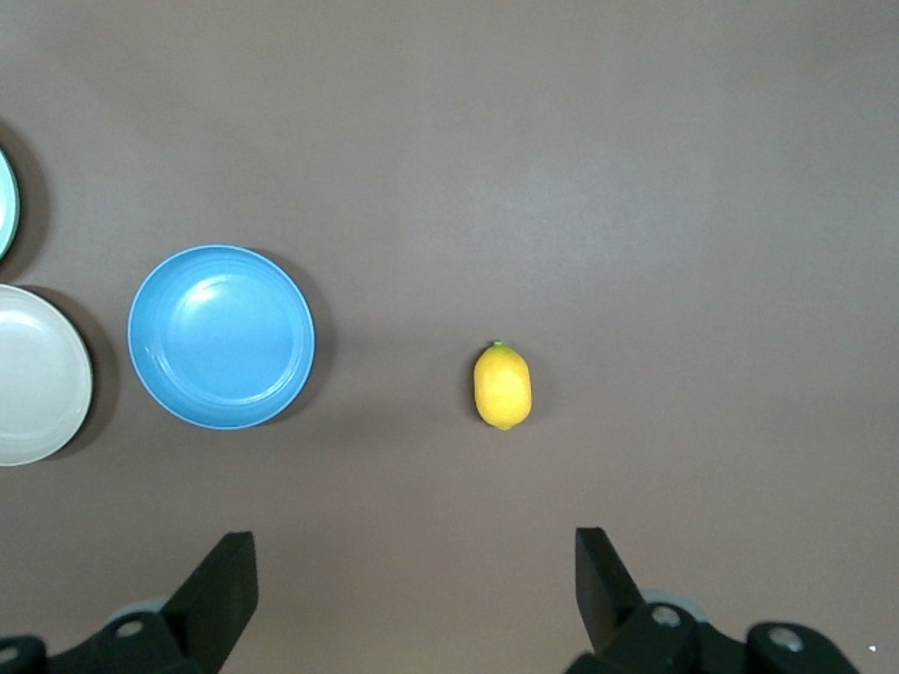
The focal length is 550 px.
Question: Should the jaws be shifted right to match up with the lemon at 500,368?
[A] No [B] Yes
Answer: B

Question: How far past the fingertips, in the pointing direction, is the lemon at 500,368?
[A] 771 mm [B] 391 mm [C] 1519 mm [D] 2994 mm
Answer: B

